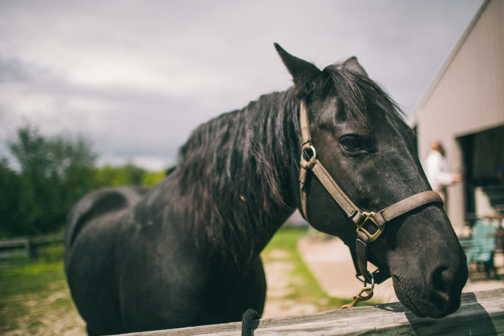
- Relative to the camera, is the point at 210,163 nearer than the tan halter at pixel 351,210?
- no
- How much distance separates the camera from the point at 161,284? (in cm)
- 87.8 cm
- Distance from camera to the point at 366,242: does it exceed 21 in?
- yes
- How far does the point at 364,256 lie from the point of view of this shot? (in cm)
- 70.2 cm
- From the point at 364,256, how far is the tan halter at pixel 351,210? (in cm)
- 10.6 cm
